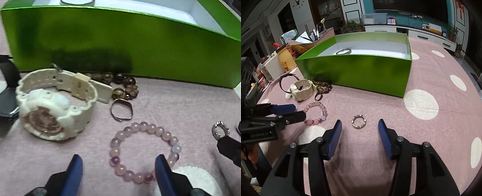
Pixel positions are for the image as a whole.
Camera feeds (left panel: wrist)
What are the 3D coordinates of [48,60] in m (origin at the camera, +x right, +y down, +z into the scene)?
(-0.068, -0.036, 0.160)

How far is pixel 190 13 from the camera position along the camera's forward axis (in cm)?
32.7

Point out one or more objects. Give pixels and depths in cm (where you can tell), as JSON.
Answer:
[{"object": "pink bead bracelet", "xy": [145, 152]}, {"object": "green box", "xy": [133, 51], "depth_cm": 16.1}, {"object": "small dark ring", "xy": [122, 109]}]

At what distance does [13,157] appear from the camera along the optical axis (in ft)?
0.386

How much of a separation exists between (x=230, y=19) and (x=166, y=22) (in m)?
0.161

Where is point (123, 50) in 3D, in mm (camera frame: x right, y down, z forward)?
(3, -43, 159)

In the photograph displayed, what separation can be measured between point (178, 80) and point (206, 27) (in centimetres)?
15.7

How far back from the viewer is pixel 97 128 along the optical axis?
0.148m

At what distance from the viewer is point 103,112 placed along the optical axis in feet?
0.519

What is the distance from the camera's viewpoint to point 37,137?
132 mm

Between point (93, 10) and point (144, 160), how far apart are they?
12.3 cm

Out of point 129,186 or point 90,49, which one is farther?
point 90,49

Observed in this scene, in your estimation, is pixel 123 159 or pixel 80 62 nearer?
pixel 123 159

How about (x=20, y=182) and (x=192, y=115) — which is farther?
(x=192, y=115)

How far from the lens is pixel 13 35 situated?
0.130m

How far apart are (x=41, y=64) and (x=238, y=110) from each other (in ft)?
0.772

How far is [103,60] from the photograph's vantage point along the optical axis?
0.168 m

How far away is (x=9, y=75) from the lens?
13.5 cm
